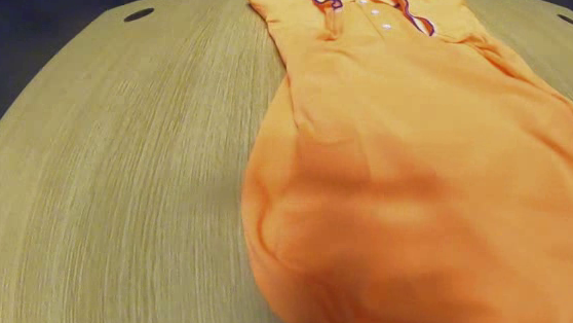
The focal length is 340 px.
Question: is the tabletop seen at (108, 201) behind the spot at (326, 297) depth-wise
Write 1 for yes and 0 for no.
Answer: 1

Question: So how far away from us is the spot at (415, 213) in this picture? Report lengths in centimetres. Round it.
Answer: about 17 cm

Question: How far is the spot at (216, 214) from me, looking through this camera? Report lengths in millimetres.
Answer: about 189 mm

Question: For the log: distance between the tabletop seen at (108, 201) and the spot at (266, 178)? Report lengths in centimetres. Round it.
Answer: about 12 cm

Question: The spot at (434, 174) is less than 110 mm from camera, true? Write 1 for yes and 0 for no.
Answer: 0

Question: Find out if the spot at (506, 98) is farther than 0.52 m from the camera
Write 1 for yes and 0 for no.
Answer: 0

